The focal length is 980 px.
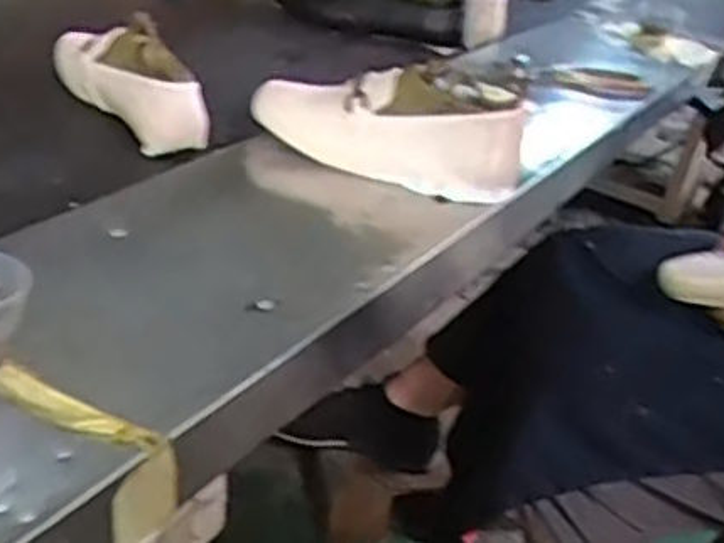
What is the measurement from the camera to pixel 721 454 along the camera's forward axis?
2.884 feet

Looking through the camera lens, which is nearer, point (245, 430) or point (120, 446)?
point (120, 446)

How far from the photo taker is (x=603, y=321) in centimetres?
93.1

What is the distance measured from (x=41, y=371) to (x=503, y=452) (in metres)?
0.498

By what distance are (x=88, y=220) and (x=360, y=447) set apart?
0.791 m

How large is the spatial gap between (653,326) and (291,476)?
70.3 cm

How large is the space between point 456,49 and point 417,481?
0.602m

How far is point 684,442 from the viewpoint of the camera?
2.894 ft

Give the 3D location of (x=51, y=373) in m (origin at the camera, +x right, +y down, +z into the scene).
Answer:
(-0.183, 0.060, 0.573)

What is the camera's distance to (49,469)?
0.471m

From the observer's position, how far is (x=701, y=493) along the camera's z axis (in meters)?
0.907

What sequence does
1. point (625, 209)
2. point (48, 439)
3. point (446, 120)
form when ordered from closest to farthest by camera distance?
point (48, 439) → point (446, 120) → point (625, 209)

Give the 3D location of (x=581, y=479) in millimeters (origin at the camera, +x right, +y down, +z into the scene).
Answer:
(205, 195, 915)

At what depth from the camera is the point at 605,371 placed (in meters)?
0.908

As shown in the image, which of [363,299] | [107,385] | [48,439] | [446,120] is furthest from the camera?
[446,120]

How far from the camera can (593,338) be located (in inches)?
36.23

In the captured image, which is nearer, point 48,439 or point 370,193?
point 48,439

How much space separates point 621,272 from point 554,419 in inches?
8.11

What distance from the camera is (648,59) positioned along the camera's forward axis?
4.439 ft

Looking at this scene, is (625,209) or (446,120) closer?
(446,120)

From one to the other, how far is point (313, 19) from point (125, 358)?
839 millimetres

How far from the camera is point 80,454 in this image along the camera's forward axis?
0.483 m

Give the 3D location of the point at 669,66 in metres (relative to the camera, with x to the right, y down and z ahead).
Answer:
(0.423, -0.282, 1.347)
